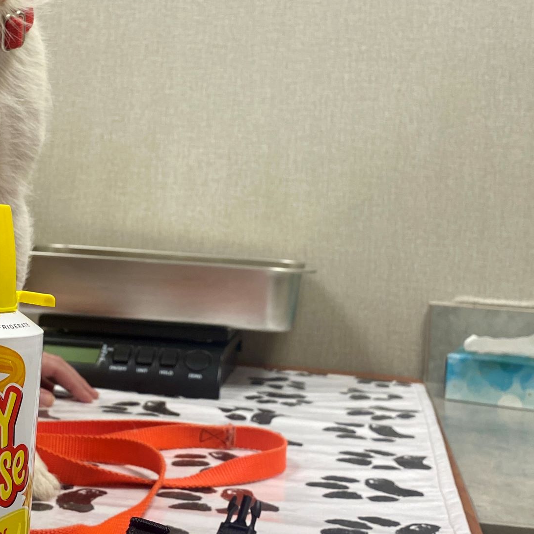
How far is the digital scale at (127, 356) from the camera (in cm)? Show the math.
Opposite edges: (43, 347), (235, 362)
Actual size ≈ 29.6 cm
Size in pixels = √((235 − 43)² + (362 − 347)²) = 193 px
Focal length ≈ 890 px
Distance from the camera = focal length × actual size / size in pixels = 890 × 29.6 / 193 = 136.5 cm
